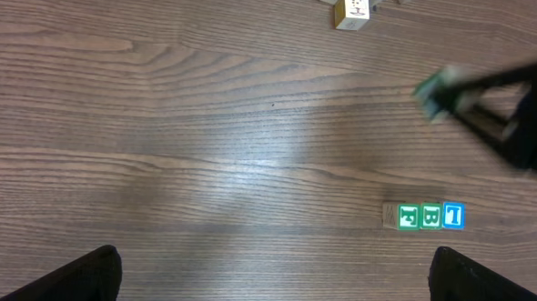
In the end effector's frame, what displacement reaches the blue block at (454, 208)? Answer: 214 millimetres right / 130 millimetres down / 210 millimetres forward.
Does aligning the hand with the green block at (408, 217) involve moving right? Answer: Yes.
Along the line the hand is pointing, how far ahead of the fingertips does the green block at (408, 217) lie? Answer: 202 millimetres.
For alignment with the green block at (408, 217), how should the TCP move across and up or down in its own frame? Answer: 158 millimetres right / 138 millimetres down.
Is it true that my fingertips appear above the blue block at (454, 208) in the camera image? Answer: No.
